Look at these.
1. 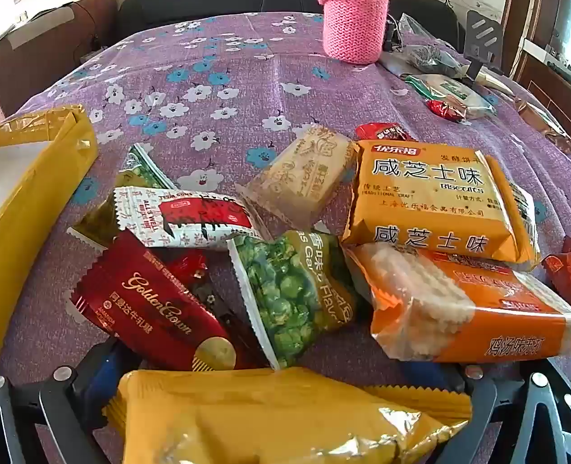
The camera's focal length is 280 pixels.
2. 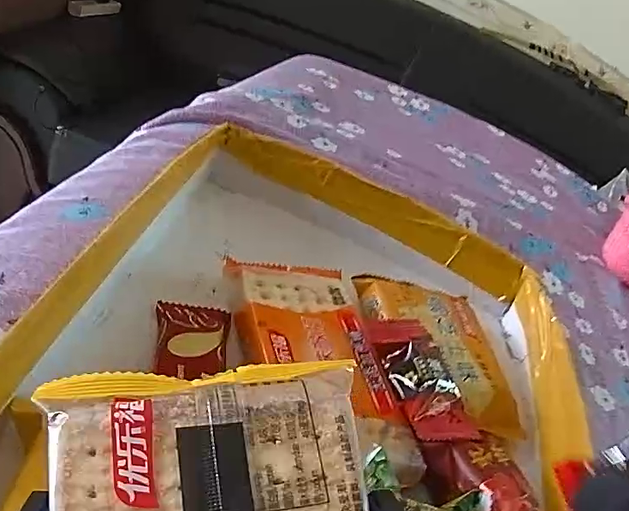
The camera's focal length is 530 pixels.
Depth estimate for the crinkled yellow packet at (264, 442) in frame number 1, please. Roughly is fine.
~0.05 meters
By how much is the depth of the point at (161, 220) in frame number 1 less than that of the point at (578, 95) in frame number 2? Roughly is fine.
1.36 meters
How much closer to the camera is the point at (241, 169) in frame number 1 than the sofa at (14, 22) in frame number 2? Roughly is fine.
0.97 meters
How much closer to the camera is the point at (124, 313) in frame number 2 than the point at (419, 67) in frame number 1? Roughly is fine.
0.07 meters
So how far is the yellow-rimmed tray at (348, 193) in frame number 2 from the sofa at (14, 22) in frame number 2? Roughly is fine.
~1.27 meters
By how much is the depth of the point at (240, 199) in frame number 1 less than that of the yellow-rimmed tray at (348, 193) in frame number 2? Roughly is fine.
0.19 meters
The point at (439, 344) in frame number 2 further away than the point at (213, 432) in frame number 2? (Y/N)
Y
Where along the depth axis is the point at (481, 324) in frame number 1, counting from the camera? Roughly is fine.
~0.08 meters
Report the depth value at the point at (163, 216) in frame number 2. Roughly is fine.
~0.26 meters
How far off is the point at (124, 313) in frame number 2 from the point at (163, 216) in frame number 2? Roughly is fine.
~0.07 meters
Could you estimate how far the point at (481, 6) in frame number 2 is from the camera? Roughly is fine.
~1.56 meters
